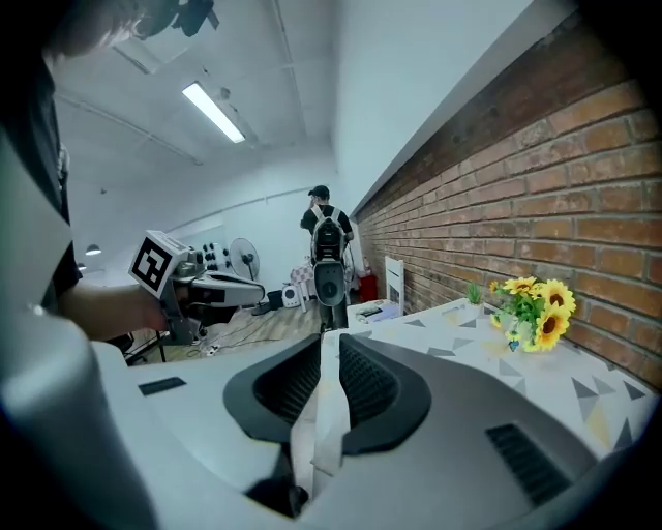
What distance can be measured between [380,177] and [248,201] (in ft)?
8.878

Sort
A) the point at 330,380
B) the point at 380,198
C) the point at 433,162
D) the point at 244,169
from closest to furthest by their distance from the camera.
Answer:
the point at 330,380 < the point at 433,162 < the point at 380,198 < the point at 244,169

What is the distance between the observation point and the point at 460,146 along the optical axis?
400 mm

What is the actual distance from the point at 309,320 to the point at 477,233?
2188mm

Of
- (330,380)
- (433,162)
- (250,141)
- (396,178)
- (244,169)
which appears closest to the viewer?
(330,380)

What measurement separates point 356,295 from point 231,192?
3.157 meters

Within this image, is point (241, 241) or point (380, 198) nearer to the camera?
point (380, 198)

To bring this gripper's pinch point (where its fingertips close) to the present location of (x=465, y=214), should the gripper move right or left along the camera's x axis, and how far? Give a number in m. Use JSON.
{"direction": "right", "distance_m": 0.518}

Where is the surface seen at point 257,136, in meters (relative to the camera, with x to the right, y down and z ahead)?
(-1.363, -2.252, 2.218)

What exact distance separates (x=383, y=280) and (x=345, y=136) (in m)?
1.703

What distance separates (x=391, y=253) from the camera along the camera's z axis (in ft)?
4.487

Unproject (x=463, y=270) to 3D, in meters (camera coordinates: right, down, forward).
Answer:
(0.548, 0.040, 0.543)

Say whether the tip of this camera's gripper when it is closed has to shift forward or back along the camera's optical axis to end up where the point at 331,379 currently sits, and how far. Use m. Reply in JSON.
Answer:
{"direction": "forward", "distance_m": 0.215}

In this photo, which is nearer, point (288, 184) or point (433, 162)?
point (433, 162)

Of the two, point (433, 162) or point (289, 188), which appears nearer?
point (433, 162)

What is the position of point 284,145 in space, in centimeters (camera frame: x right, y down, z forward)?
(-94.2, -228.4, 261.4)

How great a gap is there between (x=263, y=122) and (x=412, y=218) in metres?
2.774

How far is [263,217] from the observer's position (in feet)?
9.142

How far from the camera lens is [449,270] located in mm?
638

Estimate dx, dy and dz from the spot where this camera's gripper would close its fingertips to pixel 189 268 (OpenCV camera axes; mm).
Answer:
(-194, -42, 69)

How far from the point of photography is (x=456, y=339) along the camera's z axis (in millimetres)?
343

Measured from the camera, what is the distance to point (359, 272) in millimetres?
2363

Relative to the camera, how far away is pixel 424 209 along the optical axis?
0.755 metres

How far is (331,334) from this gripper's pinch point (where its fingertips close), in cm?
44.9

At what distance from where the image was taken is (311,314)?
2395mm

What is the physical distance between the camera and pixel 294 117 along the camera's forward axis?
1.981 meters

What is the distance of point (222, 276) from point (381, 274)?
1.771 meters
